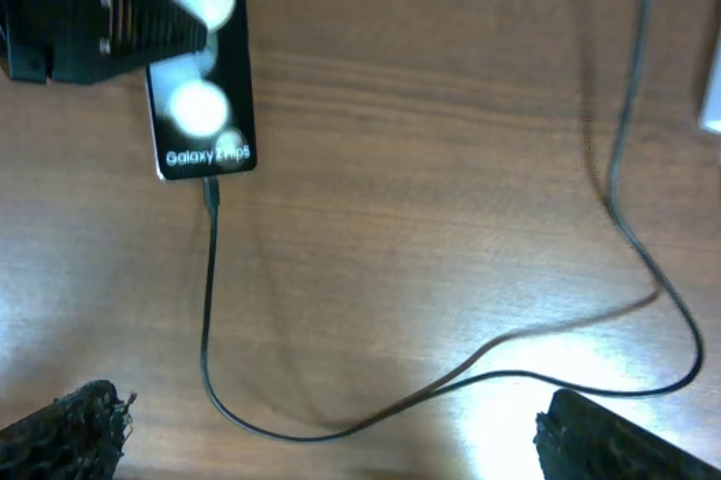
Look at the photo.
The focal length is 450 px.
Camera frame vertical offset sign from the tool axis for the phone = up
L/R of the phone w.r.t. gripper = left
